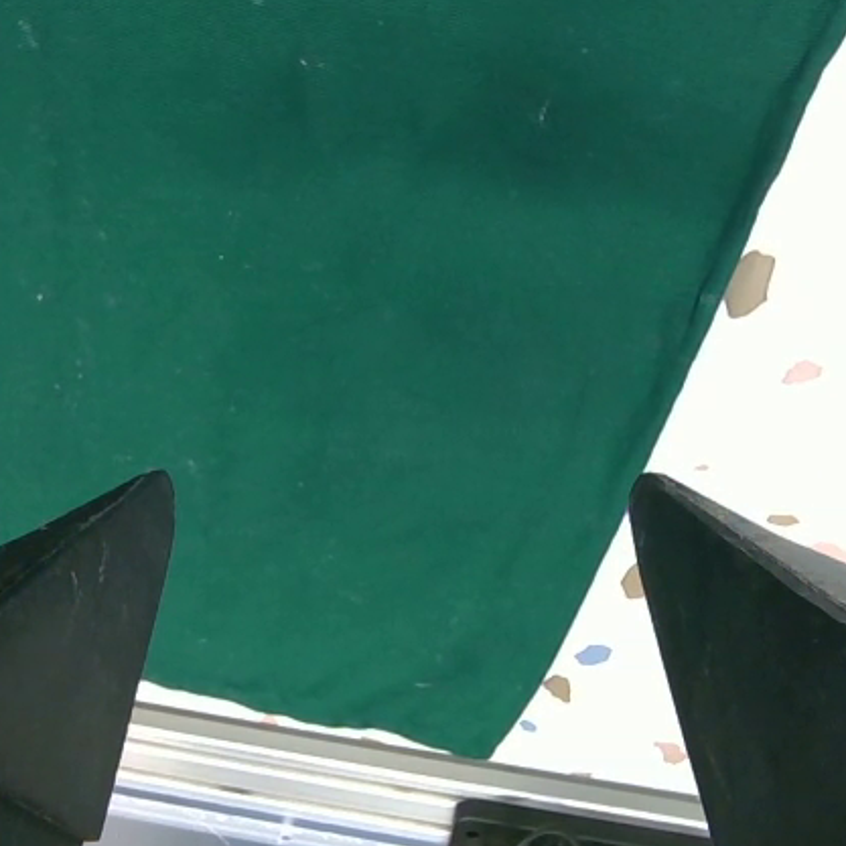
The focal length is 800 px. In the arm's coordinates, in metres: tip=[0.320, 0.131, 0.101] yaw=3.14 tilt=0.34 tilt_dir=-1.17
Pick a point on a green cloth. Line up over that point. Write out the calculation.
Green cloth: pixel (331, 205)
Going straight down, the gripper lands at: (446, 288)
Offset right in the picture ≈ -0.030 m
Offset up in the picture ≈ 0.023 m
Picture right, in the arm's axes = (cos(yaw), sin(yaw)) = (cos(3.14), sin(3.14)) = (-1.000, 0.002)
Picture up, in the arm's axes = (-sin(yaw), cos(yaw)) = (-0.002, -1.000)
Move = offset right * picture right + offset up * picture up = -0.030 * (-1.000, 0.002) + 0.023 * (-0.002, -1.000) = (0.030, -0.023) m
Target = tip + move = (0.320, 0.131) + (0.030, -0.023) = (0.350, 0.108) m
Distance to move = sqrt(0.030^2 + (-0.023)^2) = 0.038 m
Lined up to begin with (within 0.02 m)? 0.038 >= 0.02, so no
